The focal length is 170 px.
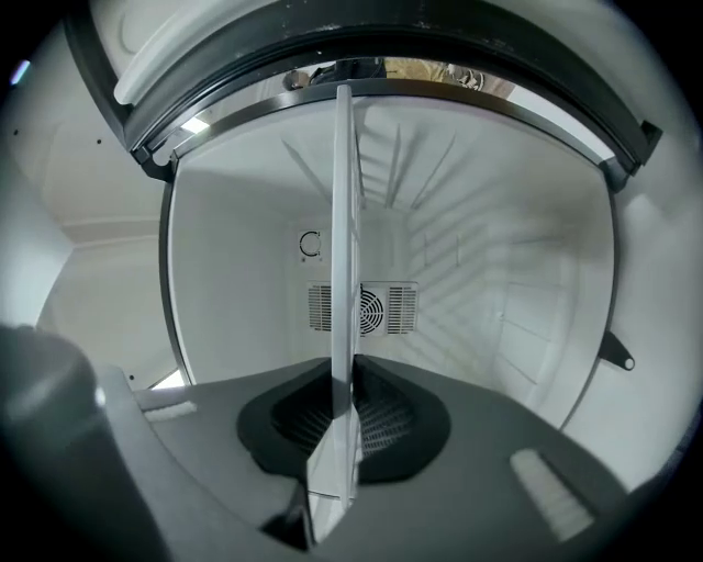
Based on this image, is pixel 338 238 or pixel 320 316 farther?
pixel 320 316

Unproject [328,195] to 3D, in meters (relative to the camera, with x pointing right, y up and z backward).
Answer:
(-0.030, 0.111, -0.209)

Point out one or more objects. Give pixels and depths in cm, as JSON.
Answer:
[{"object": "round fan grille", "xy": [364, 306], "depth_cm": 28.9}, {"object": "shelf", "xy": [343, 220], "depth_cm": 8.7}]

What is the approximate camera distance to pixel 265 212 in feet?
0.755

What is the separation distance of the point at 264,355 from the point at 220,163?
25.8 cm

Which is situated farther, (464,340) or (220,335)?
(464,340)

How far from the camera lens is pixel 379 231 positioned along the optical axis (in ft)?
0.912

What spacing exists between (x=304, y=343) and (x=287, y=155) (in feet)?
1.021

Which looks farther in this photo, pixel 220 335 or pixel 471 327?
pixel 471 327

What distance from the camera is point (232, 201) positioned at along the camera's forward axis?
0.562 ft

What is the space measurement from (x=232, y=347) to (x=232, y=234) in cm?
14.0

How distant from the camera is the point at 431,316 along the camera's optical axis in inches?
11.00

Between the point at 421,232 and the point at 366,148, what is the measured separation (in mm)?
184

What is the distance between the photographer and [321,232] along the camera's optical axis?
0.963ft

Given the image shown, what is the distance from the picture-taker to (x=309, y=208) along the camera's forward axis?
0.245 metres

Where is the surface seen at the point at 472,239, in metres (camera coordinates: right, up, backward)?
(0.215, 0.068, -0.251)

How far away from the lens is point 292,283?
0.309 m

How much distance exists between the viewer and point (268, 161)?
12.1cm
